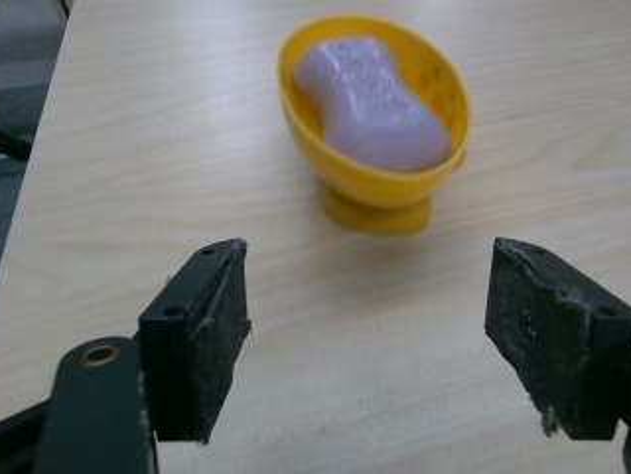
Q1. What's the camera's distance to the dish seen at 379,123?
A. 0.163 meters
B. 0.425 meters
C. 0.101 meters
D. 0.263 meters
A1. A.

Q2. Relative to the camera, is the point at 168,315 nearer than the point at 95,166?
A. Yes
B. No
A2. A.

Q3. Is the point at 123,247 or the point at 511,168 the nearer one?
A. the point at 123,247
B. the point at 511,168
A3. A.

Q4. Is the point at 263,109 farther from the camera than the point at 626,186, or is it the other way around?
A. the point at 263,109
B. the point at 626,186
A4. A.

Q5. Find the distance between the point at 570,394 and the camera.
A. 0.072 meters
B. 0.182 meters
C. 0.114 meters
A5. A.

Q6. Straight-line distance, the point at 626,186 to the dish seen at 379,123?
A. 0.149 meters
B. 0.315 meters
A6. A.

